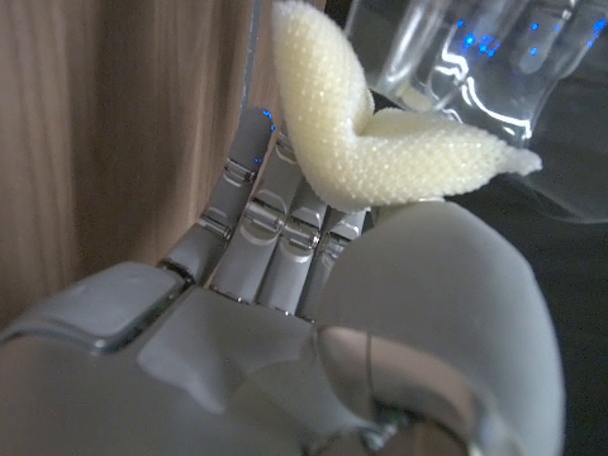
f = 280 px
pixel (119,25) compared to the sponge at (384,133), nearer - the sponge at (384,133)
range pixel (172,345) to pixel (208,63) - 20.4cm
